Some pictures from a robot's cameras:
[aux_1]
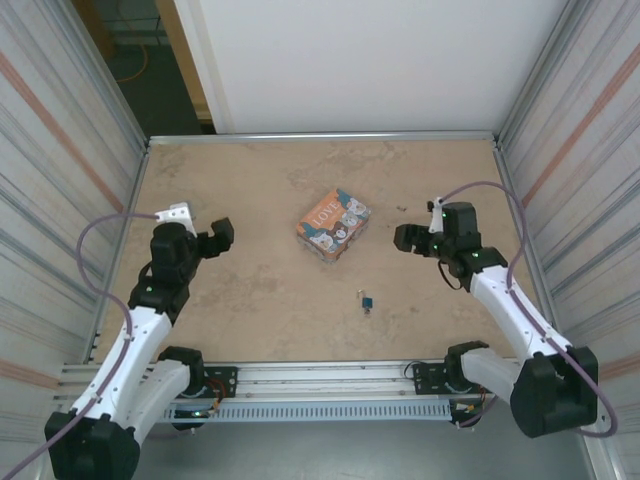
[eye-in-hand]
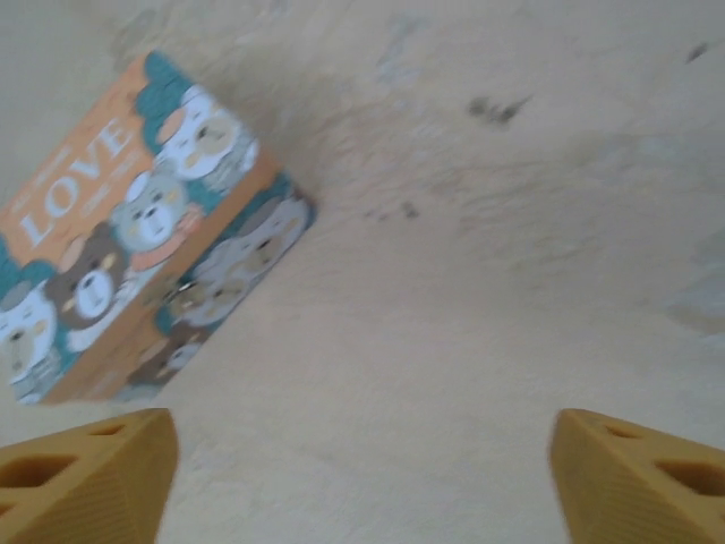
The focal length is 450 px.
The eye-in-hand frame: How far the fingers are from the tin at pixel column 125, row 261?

Close to 17.5 centimeters.

